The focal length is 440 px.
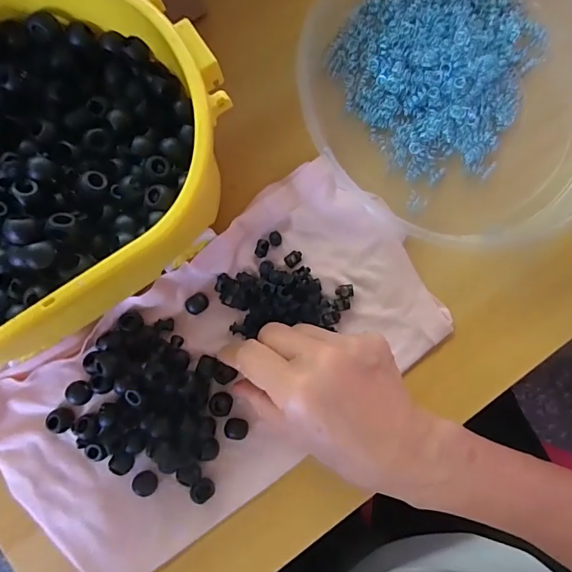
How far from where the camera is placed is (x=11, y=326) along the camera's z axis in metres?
0.21

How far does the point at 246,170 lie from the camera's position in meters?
0.31

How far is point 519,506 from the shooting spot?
0.24m

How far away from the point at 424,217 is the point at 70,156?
0.23 meters

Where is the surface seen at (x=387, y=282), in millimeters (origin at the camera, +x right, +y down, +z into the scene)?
(72, -3, 300)

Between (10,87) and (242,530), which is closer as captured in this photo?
(10,87)

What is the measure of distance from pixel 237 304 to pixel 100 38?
0.18m

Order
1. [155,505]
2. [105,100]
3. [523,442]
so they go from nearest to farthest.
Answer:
[105,100] < [155,505] < [523,442]

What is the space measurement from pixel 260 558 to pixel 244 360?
14.7 centimetres

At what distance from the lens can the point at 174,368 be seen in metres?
0.30

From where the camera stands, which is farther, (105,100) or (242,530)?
(242,530)

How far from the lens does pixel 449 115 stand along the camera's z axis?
0.30 metres

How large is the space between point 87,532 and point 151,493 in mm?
48

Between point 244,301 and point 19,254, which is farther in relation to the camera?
point 244,301

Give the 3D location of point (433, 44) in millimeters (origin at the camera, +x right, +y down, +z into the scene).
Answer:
(105, -170, 299)

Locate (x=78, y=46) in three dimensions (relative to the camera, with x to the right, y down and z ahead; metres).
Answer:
(-0.116, -0.135, 0.257)

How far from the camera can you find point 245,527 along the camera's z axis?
0.972ft

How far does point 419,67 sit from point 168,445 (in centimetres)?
30.6

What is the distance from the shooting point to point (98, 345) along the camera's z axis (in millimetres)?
296

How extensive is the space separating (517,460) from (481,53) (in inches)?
10.72

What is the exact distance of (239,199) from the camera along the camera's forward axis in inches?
12.14

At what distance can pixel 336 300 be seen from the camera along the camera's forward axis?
29.9cm

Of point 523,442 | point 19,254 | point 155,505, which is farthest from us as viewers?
point 523,442
